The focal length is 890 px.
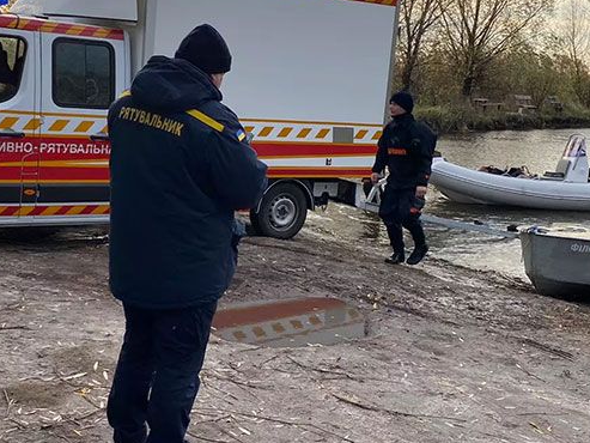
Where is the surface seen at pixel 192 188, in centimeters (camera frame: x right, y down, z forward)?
(-40, -13, 346)

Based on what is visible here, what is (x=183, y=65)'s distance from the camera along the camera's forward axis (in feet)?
11.6

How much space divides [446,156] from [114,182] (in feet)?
84.1

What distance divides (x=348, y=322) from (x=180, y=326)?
385cm

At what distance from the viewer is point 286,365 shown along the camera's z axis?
5678 mm

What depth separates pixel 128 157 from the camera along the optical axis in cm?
354

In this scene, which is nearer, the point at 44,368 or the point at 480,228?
the point at 44,368

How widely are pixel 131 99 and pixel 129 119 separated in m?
0.08

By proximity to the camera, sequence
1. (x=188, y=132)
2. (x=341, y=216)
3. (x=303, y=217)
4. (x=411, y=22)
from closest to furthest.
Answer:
(x=188, y=132), (x=303, y=217), (x=341, y=216), (x=411, y=22)

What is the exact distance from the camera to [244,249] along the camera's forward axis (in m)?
9.75

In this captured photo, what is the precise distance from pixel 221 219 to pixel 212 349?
96.3 inches

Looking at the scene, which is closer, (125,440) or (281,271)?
(125,440)

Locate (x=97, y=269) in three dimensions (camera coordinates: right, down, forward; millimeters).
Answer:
(-1777, 435, 8023)

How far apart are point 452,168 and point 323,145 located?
9.23m

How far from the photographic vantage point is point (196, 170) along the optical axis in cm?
346

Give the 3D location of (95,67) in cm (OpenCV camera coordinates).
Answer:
(-194, -150, 862)

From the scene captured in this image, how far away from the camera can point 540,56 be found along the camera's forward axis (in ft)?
141

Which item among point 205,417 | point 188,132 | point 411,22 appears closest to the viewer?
point 188,132

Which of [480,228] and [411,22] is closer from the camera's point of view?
[480,228]

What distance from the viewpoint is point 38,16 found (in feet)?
28.0

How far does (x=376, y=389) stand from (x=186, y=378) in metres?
2.12

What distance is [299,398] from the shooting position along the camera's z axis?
5.10m

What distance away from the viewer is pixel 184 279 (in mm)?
3462
